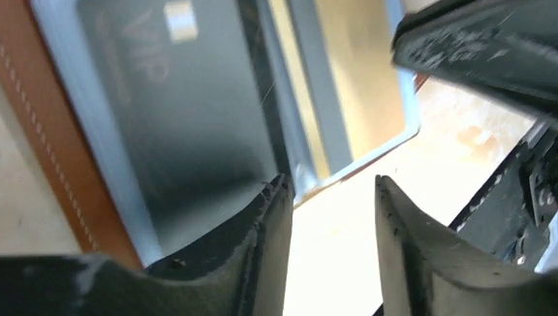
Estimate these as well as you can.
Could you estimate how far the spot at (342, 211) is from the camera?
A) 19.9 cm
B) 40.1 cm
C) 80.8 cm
A
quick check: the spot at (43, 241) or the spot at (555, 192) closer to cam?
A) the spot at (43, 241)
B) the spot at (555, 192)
A
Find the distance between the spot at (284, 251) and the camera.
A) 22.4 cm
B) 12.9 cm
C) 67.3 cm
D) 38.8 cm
B
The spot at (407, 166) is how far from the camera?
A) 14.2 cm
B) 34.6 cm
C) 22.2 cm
C
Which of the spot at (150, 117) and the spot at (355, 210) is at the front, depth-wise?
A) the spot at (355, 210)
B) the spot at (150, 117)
B
